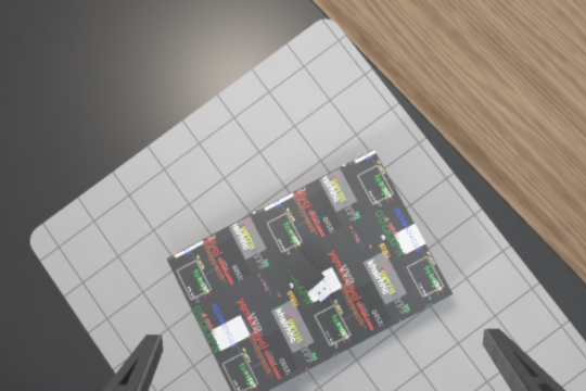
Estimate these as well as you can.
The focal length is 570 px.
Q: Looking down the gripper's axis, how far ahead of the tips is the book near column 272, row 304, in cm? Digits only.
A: 26.6
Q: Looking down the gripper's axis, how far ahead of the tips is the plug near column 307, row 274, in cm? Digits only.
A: 26.6
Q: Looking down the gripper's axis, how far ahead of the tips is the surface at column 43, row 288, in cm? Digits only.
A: 31.1
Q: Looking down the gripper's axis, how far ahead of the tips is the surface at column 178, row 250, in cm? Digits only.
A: 31.4
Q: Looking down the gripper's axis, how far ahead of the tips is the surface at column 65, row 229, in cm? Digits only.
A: 32.7
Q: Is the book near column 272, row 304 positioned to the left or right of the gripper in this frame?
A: left
